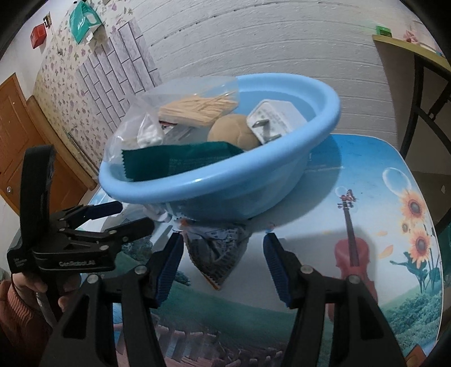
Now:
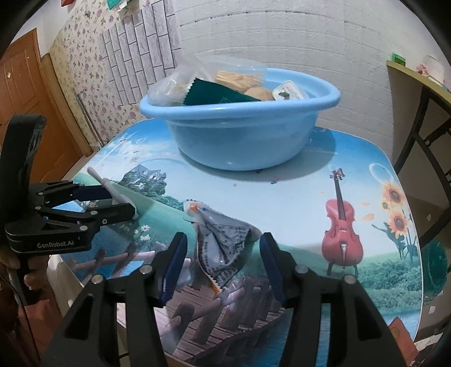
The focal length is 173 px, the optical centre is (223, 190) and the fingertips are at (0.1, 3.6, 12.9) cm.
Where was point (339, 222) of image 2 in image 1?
[351, 270]
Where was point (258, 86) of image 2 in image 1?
[229, 111]
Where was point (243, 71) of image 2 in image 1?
[210, 94]
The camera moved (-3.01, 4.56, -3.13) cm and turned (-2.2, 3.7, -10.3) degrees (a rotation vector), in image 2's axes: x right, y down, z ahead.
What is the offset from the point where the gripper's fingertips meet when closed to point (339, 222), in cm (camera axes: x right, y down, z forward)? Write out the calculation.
Same point in image 1: (351, 270)
Lens distortion: too large to triangulate
Depth by eye ≈ 14.1 cm
Right of the camera ≈ 11.4 cm
Down from the camera ≈ 3.1 cm
From the fingertips = (right, down, depth) - fingertips = (11.4, 3.1, 14.1) - (0.1, 3.6, 12.9) = (11.3, -0.5, 1.2) cm
Between the fingers? no
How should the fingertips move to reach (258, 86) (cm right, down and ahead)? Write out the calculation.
Same point in image 1: (229, 111)
Lens distortion: too large to triangulate
Depth by eye ≈ 17.5 cm
Right of the camera ≈ 4.1 cm
Down from the camera ≈ -12.3 cm
From the fingertips = (right, down, depth) - fingertips = (4.1, -12.3, 17.5) - (0.1, 3.6, 12.9) = (4.0, -15.9, 4.6) cm
Between the fingers? no
